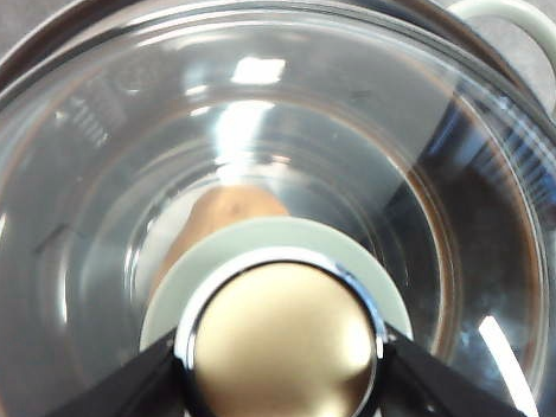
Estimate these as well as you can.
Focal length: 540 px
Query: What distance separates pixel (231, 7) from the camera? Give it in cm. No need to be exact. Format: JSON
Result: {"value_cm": 16}
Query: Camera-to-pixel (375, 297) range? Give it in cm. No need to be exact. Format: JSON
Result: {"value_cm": 12}
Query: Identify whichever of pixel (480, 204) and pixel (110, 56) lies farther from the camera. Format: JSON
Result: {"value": "pixel (480, 204)"}
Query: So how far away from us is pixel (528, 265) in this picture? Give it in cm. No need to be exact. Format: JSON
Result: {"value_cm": 18}
